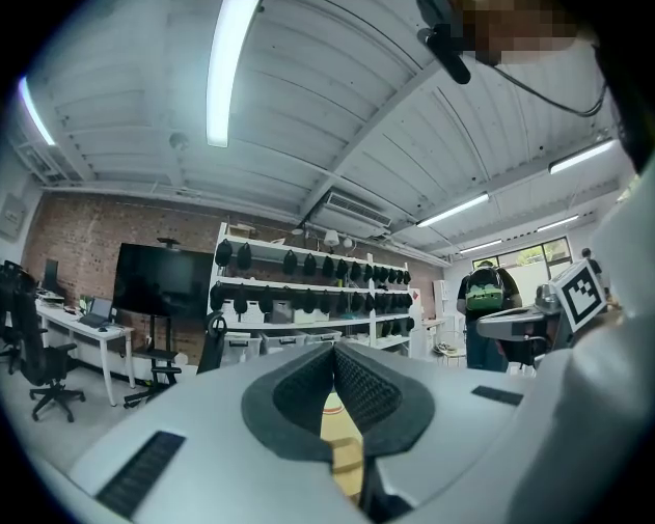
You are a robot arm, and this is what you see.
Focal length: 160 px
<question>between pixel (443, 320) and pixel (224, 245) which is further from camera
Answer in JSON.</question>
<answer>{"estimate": "pixel (443, 320)"}</answer>
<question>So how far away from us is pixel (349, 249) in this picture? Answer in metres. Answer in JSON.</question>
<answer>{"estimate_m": 3.02}</answer>
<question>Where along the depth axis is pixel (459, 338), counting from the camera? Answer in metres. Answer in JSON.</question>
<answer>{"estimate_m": 3.52}</answer>
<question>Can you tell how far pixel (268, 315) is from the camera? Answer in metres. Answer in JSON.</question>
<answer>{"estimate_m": 1.48}</answer>
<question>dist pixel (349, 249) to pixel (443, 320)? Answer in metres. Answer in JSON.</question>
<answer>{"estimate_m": 3.08}</answer>
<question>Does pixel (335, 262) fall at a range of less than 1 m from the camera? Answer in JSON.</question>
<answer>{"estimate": false}</answer>
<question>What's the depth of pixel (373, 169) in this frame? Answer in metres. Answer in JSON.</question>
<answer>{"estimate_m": 1.81}</answer>
